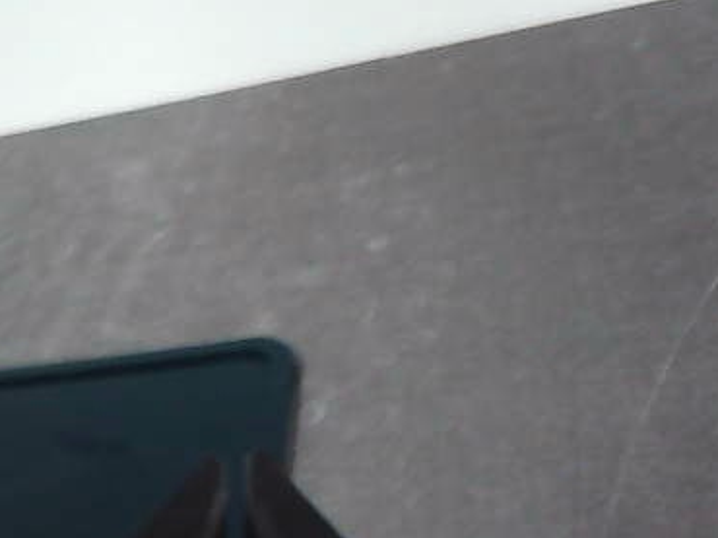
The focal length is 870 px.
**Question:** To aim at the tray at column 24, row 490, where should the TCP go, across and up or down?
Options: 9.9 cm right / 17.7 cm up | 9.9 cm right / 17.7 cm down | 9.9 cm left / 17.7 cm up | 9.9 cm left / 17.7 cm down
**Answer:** 9.9 cm left / 17.7 cm down

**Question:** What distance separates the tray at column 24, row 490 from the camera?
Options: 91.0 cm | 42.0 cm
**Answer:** 42.0 cm

